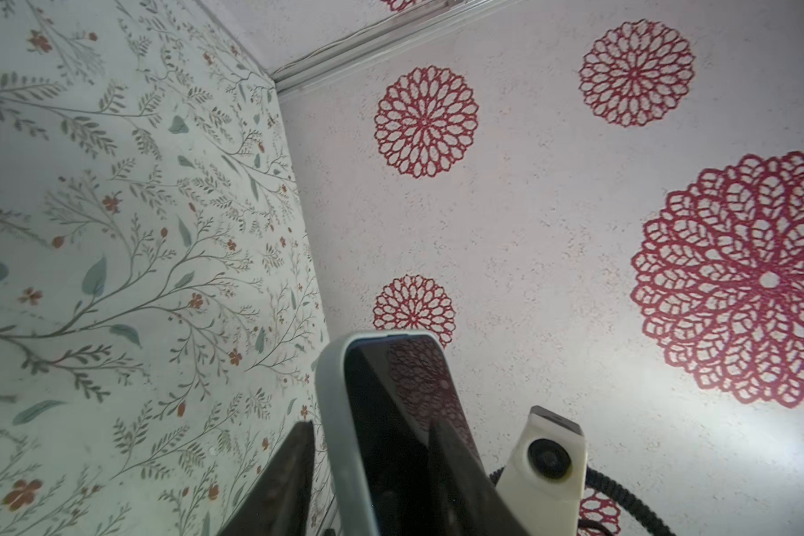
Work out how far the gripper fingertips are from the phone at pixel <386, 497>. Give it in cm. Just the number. 1.5
